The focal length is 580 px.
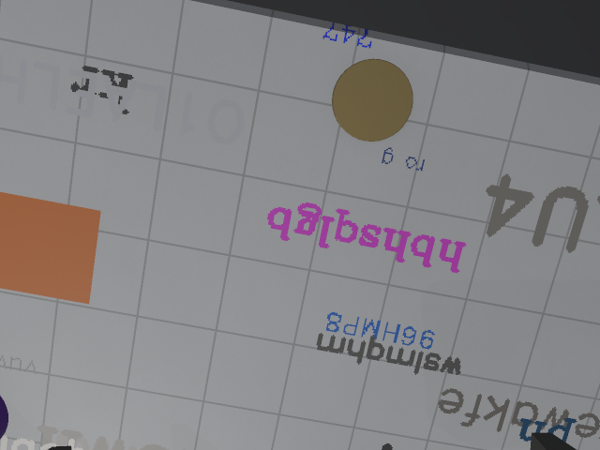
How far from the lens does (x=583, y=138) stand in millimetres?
148

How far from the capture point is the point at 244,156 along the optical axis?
148 mm

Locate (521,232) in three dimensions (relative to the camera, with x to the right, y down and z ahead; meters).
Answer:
(0.059, 0.002, 0.153)

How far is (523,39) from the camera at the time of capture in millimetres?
885

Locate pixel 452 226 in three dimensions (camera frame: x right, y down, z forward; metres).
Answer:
(0.040, 0.000, 0.152)

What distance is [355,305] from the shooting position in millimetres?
157

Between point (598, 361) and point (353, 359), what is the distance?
0.068 m

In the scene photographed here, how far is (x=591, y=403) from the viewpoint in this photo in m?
0.164

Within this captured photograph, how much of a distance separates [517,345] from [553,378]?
0.048 ft

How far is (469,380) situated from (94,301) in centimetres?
10.6

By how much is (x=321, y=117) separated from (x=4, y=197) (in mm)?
85

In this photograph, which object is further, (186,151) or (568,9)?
(568,9)

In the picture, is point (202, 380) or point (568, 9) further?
point (568, 9)

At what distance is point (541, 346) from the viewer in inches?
6.30

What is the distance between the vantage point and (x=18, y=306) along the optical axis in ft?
0.509

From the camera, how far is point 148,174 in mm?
148

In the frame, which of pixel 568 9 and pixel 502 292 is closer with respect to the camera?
pixel 502 292
